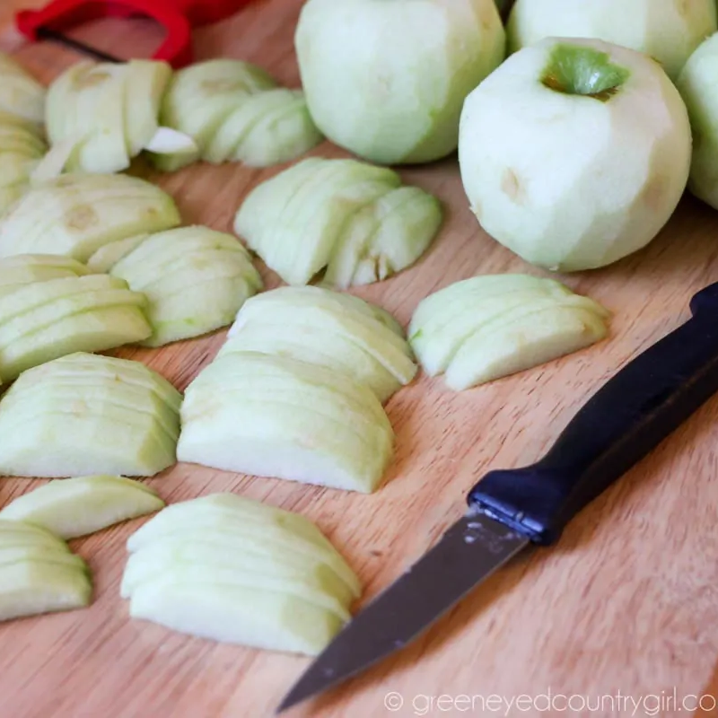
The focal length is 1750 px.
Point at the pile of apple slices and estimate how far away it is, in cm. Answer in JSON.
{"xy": [239, 573], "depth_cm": 46.3}
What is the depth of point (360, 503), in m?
0.51
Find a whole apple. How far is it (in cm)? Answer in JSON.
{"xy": [573, 152], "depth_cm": 53.1}
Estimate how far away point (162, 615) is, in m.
0.47
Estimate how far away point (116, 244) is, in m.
0.59
